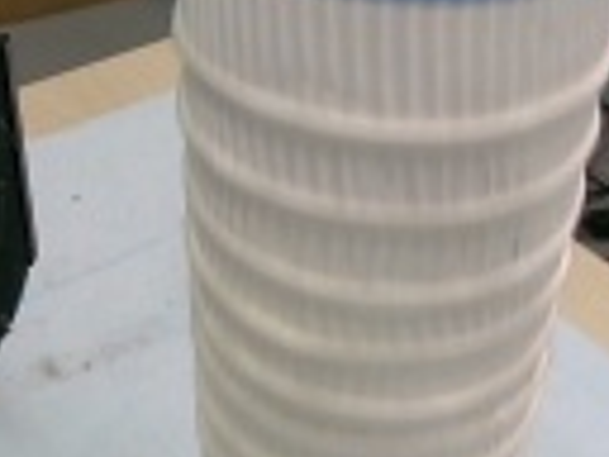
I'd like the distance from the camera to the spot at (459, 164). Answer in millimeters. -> I'd estimate 156 millimeters.
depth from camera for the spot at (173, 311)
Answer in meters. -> Its depth is about 0.532 meters.
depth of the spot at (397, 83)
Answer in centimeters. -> About 14.9 centimeters from the camera.
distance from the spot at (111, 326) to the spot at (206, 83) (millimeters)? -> My estimate is 372 millimeters.
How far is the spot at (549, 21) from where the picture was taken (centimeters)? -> Roughly 14.8 centimeters.
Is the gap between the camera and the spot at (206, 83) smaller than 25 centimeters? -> Yes
